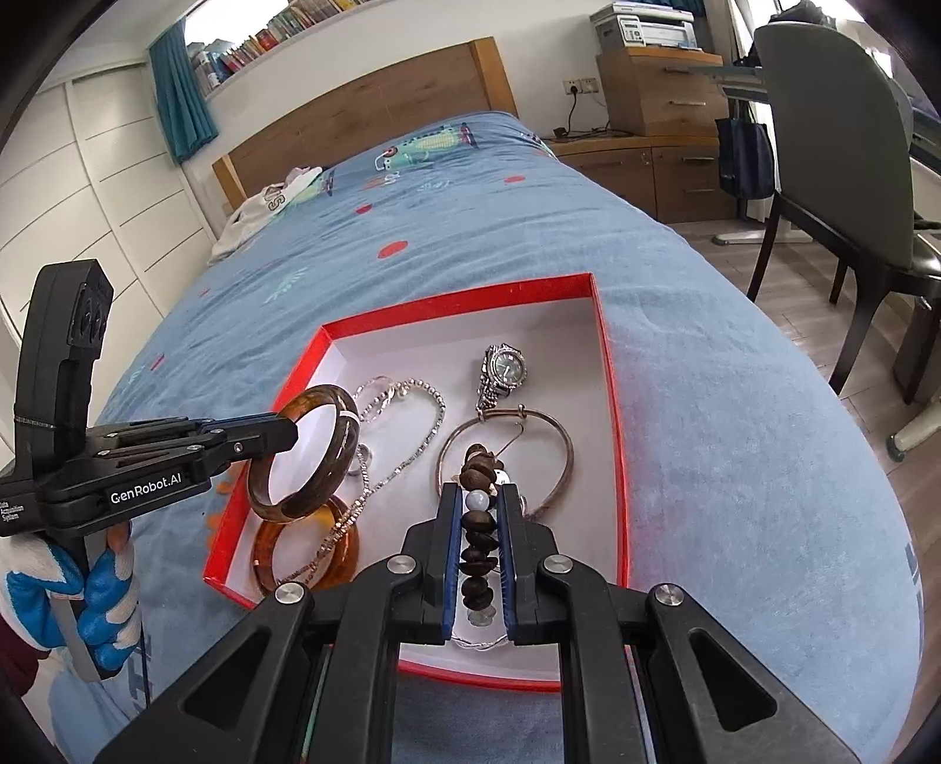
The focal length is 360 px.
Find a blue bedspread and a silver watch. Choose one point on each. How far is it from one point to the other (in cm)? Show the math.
Blue bedspread: pixel (763, 502), depth ≈ 11.9 cm
Silver watch: pixel (504, 367), depth ≈ 21.1 cm
Offset across the image ≈ 12.8 cm
Depth offset = 21.1 − 11.9 = 9.2 cm
Distance = √(offset across the image² + depth offset²) = √(12.8² + 9.2²) = 15.8 cm
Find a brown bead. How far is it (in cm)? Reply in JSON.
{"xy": [485, 542], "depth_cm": 10.5}
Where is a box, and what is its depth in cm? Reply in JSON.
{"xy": [436, 341], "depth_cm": 24.9}
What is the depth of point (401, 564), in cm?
7.5
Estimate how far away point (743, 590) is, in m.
0.099
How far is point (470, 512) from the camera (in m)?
0.107
